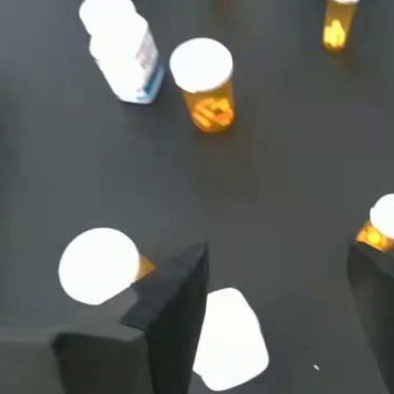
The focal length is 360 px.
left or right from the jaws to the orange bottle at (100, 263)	left
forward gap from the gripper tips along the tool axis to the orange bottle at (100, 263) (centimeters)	8.7
